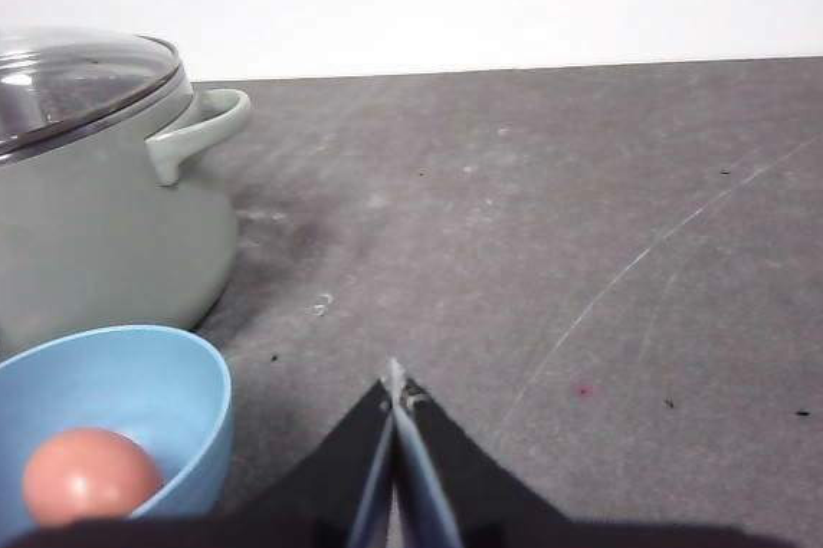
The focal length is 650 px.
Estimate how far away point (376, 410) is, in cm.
11.1
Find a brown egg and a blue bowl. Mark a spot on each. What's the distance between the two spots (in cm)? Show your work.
Brown egg: pixel (87, 472), depth ≈ 23.7 cm
Blue bowl: pixel (153, 384), depth ≈ 29.1 cm
Offset across the image ≈ 2.3 cm
Depth offset = 29.1 - 23.7 = 5.4 cm
Total distance = √(offset across the image² + depth offset²) = √(2.3² + 5.4²) = 5.9 cm
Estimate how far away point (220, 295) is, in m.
0.41
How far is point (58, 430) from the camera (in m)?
0.28
